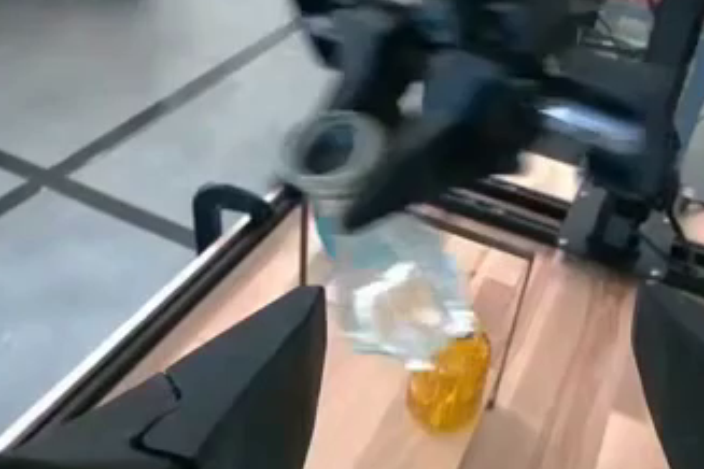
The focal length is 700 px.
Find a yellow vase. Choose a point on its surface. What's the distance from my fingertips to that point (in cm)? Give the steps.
Where the fingertips would meet: pixel (491, 319), depth ≈ 11.0 cm
Yellow vase: pixel (444, 388), depth ≈ 53.3 cm
Ahead = object depth − fingertip depth = 53.3 − 11.0 = 42.3 cm
Right of the fingertips ≈ 0.4 cm
Down from the fingertips ≈ 12.7 cm
Total distance = √(ahead² + right² + down²) = √(42.3² + 0.4² + 12.7²) = 44.2 cm
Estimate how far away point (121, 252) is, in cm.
198.2
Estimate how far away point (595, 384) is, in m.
0.67
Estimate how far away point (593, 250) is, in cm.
81.0
